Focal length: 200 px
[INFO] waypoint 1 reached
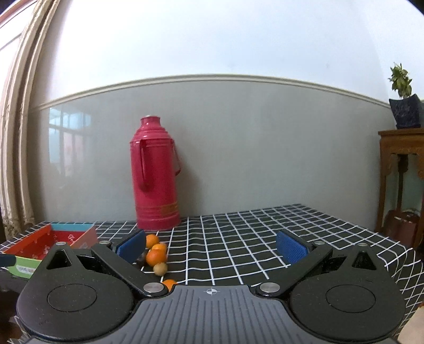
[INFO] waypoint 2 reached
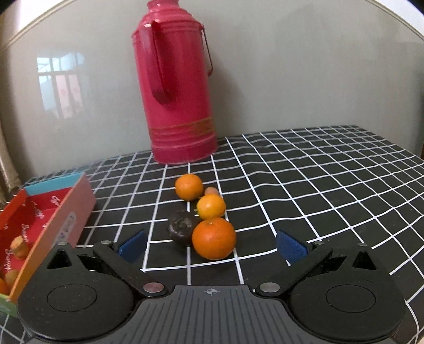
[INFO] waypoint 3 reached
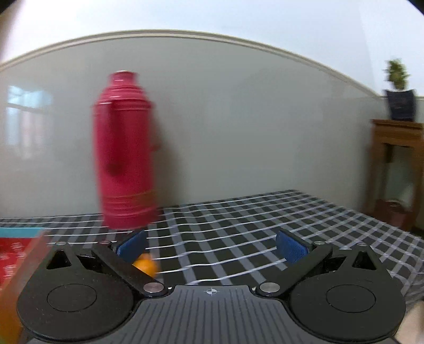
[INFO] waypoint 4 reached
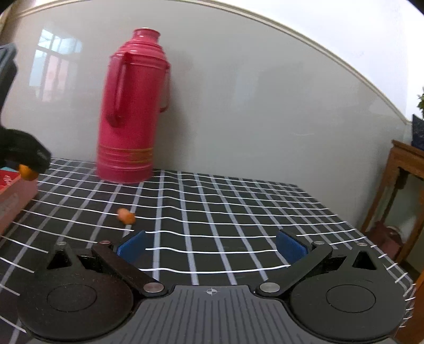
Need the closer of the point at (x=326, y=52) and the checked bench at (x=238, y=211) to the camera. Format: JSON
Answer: {"value": "checked bench at (x=238, y=211)"}
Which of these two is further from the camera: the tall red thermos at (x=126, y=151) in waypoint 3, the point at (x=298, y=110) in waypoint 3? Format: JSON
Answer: {"value": "point at (x=298, y=110) in waypoint 3"}
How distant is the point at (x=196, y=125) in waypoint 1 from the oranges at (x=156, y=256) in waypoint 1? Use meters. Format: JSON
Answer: {"value_m": 0.516}
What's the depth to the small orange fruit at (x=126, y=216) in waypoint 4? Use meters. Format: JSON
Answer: {"value_m": 0.278}
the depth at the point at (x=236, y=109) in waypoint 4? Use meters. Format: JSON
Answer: {"value_m": 0.551}
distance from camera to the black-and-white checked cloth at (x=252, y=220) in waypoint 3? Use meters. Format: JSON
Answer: {"value_m": 0.454}
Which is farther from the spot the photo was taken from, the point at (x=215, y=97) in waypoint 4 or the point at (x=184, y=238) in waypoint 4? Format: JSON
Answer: {"value": "point at (x=215, y=97) in waypoint 4"}
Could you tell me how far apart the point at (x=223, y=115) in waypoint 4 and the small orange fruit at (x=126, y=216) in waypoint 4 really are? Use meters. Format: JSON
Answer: {"value_m": 0.401}
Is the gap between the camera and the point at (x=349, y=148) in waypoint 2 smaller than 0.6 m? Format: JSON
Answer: {"value": true}
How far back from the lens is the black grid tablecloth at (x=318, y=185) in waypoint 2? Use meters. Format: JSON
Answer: {"value_m": 0.264}
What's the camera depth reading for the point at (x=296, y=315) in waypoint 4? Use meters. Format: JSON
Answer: {"value_m": 0.042}
